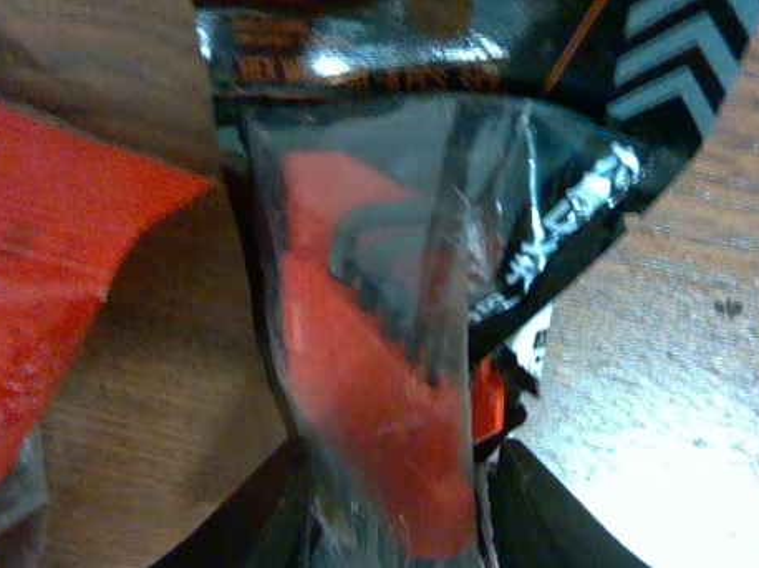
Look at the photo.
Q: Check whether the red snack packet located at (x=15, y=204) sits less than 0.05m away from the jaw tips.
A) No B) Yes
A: A) No
